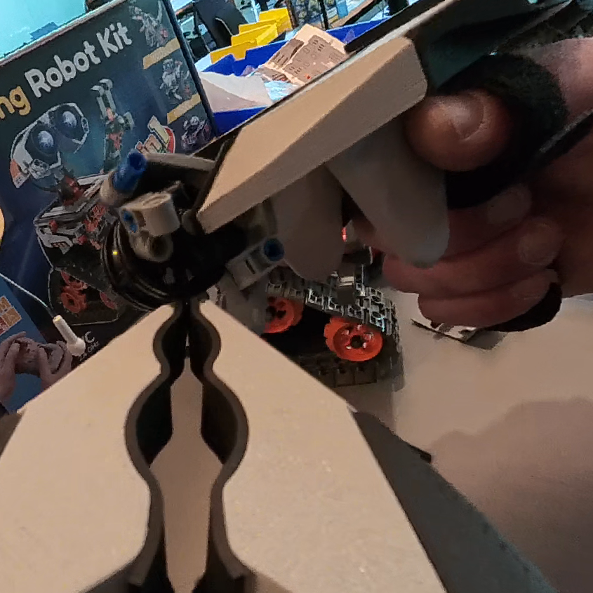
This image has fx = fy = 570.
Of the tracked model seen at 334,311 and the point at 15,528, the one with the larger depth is the tracked model seen at 334,311.
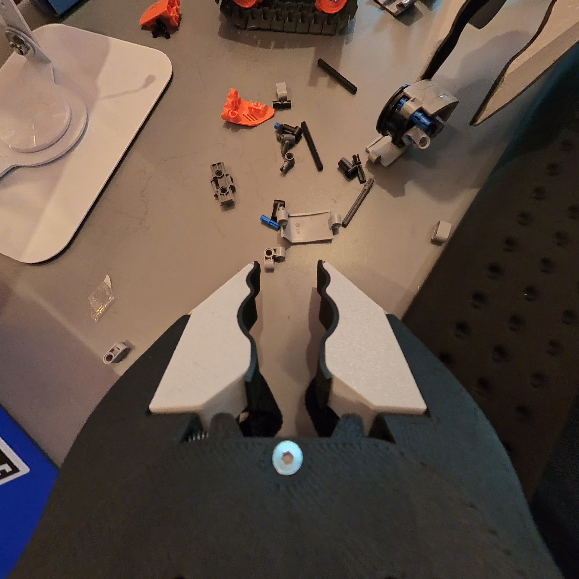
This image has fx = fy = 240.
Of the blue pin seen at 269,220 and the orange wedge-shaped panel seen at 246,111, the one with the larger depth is the orange wedge-shaped panel.
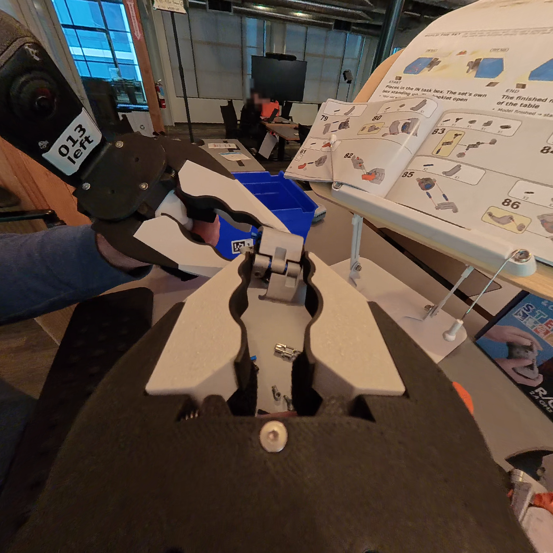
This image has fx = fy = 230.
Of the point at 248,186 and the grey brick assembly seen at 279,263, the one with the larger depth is the point at 248,186.
